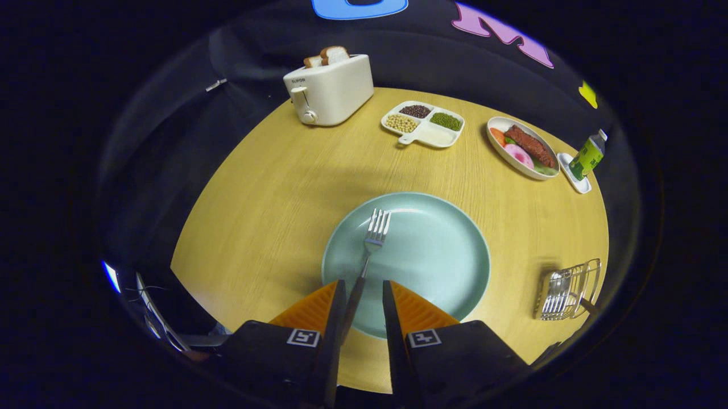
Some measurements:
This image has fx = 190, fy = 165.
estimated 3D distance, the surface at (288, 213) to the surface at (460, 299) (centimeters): 28.2
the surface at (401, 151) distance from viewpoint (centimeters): 31.9
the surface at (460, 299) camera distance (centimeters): 18.1
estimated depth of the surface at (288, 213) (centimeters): 27.8
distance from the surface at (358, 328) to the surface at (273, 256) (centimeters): 16.7
